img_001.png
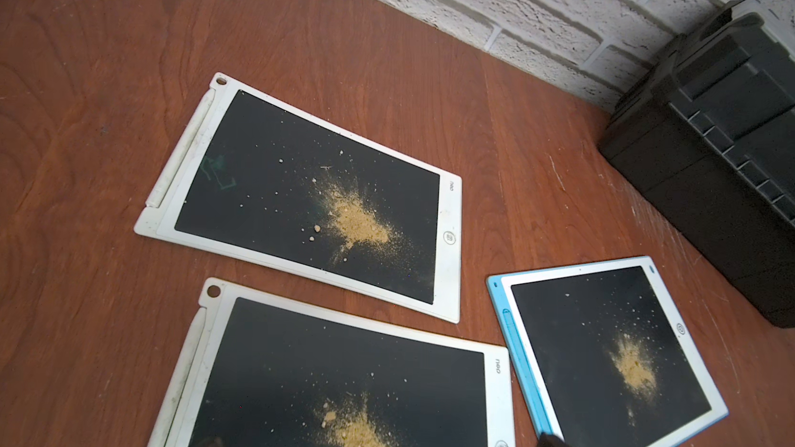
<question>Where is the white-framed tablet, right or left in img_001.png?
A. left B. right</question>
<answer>A.</answer>
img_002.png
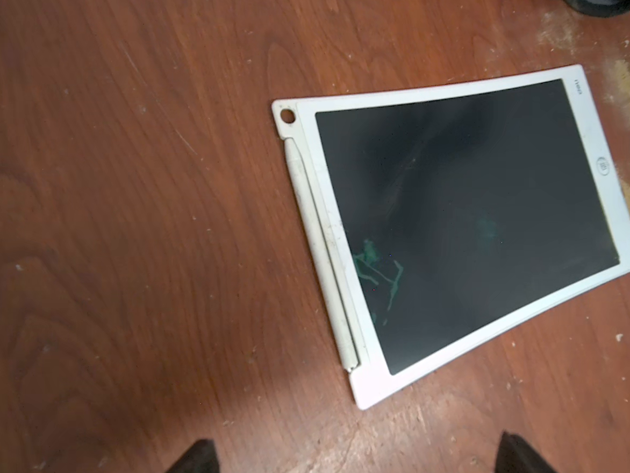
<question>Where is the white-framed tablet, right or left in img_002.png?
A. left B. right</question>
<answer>B.</answer>
